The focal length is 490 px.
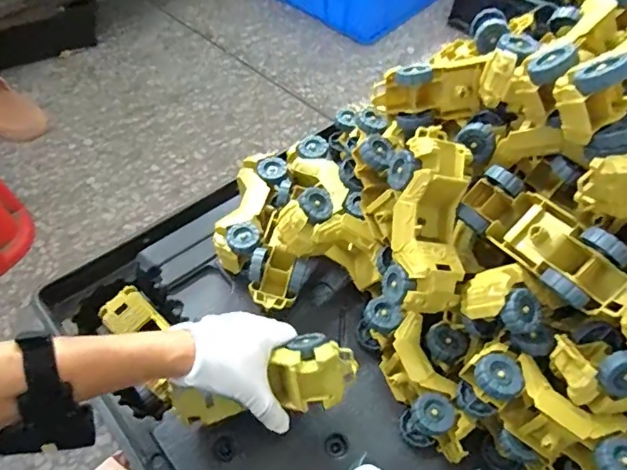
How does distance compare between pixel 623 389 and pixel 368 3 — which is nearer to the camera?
pixel 623 389

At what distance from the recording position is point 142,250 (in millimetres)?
618

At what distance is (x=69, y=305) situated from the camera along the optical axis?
23.85 inches

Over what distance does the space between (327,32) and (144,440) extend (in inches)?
38.12

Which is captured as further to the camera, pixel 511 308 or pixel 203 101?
pixel 203 101

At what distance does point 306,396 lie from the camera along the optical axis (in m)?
0.43

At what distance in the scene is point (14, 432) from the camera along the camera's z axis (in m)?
0.36

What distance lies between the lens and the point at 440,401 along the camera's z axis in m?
0.47

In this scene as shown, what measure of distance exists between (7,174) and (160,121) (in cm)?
29.0

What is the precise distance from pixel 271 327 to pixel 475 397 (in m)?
0.20

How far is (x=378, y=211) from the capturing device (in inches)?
21.20

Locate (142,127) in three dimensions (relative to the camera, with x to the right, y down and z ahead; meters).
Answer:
(-0.330, -0.203, 0.943)

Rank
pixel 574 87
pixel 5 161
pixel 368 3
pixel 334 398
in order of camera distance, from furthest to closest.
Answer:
pixel 368 3, pixel 5 161, pixel 334 398, pixel 574 87

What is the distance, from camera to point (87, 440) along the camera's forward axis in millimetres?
391

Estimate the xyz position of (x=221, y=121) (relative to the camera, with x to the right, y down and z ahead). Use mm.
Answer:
(-180, -215, 953)

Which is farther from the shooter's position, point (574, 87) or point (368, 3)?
point (368, 3)

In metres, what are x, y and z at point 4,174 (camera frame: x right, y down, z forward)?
(-0.559, -0.107, 0.870)

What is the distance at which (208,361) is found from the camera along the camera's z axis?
391 millimetres

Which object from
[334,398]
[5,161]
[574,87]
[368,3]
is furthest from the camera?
[368,3]

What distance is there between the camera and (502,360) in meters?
0.43

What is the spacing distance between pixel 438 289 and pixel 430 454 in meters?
0.18

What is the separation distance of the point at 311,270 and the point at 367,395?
173 millimetres

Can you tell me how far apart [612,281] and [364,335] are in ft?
0.81
